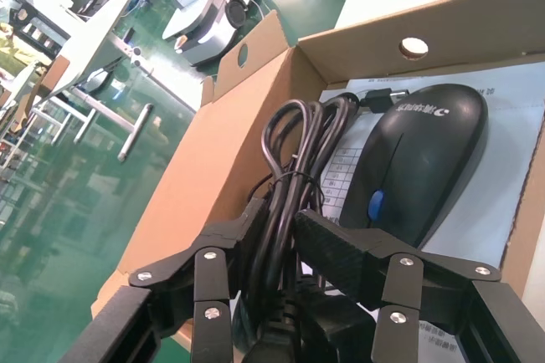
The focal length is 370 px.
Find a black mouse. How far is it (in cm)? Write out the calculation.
Position in the image: (414, 158)
Endpoints: (368, 138), (457, 181)
Span in pixels = √((457 − 368)² + (181 − 138)²) = 99 px
Actual span ≈ 5.9 cm
Distance = focal length × actual span / span in pixels = 370 × 5.9 / 99 = 22.1 cm
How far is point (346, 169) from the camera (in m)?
0.265
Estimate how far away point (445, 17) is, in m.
0.207
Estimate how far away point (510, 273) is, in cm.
15.5
